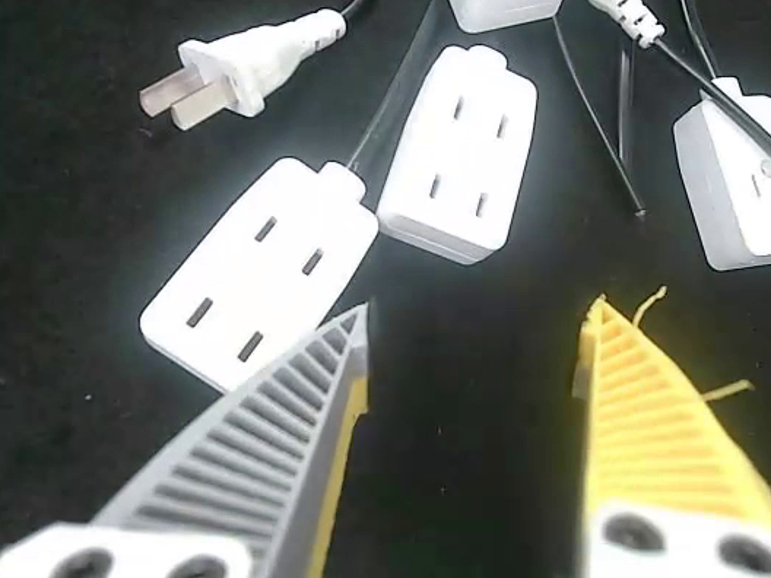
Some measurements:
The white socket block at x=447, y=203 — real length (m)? close to 0.056 meters
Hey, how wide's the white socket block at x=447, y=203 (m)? Around 0.030 meters across.
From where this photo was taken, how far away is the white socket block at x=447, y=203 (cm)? Estimated at 15.2 centimeters.
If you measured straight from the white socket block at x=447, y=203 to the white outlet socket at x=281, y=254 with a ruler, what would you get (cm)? Close to 3.9 centimeters.
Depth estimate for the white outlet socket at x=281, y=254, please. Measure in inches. Looks like 5.5 inches.
